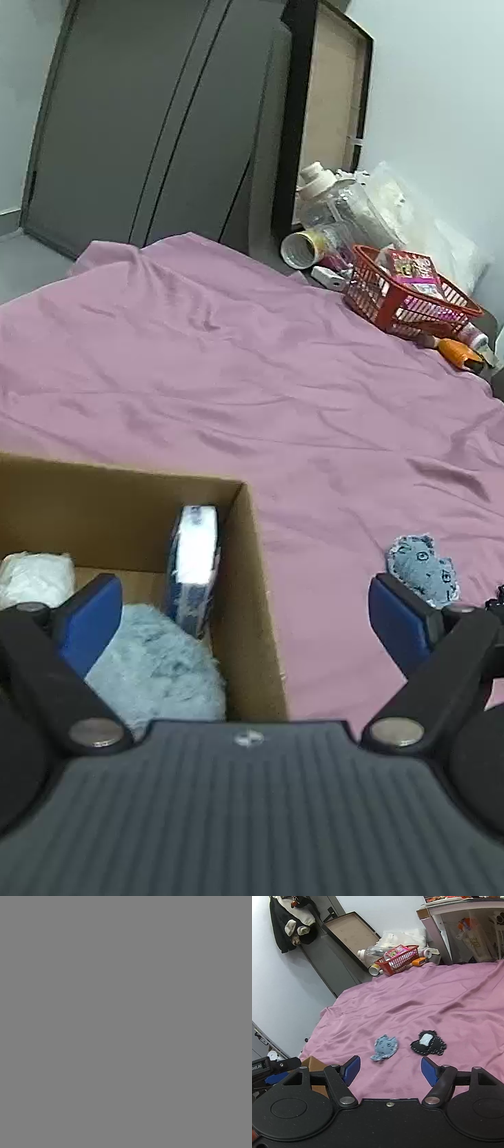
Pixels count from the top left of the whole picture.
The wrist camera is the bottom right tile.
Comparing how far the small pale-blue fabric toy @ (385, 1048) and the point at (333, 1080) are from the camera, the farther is the small pale-blue fabric toy @ (385, 1048).
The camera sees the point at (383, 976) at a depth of 26.8 in.
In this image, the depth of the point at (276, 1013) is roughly 45.2 in.
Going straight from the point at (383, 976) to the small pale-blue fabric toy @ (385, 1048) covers 18.3 in.
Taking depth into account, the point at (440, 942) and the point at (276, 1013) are 56.2 in apart.
